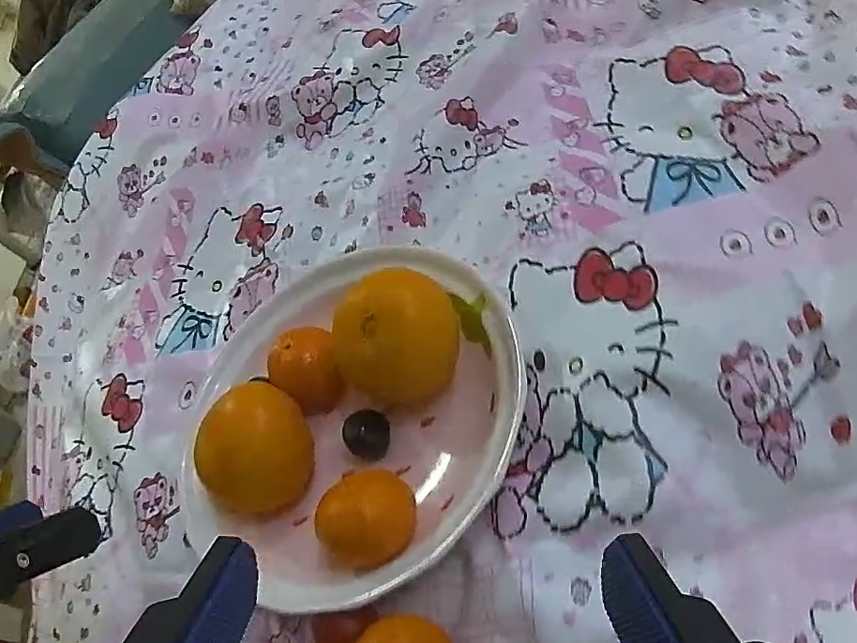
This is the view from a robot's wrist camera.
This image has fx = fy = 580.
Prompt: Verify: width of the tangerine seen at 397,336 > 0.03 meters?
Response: Yes

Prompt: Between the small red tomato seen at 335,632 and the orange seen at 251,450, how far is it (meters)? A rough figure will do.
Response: 0.09 meters

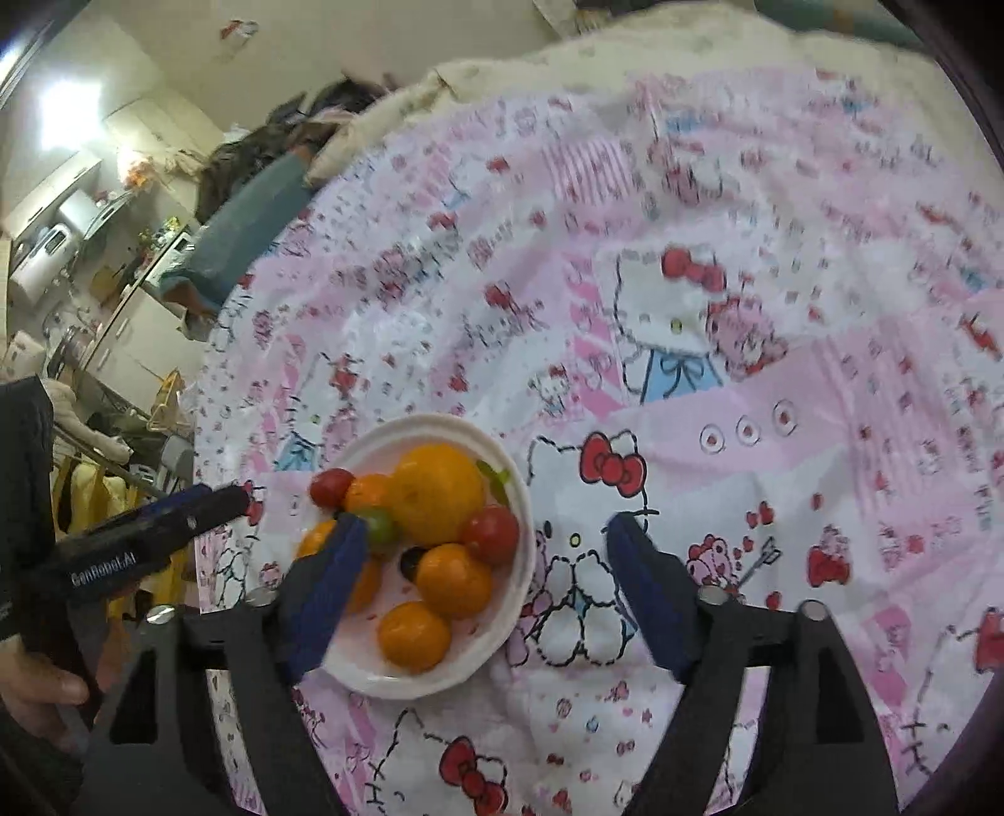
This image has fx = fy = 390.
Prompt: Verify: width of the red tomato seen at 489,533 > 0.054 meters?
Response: No

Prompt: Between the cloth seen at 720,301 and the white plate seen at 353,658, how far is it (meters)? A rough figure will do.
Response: 0.34 meters

